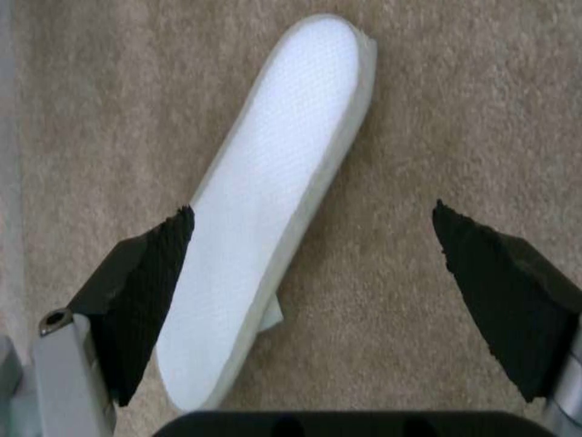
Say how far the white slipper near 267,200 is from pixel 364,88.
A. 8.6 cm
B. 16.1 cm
A. 8.6 cm
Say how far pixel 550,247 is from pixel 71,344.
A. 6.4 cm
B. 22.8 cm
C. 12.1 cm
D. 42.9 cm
B. 22.8 cm
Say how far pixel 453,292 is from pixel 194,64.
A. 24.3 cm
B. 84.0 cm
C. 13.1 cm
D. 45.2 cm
A. 24.3 cm
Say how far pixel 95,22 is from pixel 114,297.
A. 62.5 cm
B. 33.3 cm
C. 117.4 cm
B. 33.3 cm
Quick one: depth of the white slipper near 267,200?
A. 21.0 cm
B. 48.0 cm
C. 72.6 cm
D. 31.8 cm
A. 21.0 cm
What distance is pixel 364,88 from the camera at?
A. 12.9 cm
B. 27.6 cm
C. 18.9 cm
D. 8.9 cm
C. 18.9 cm
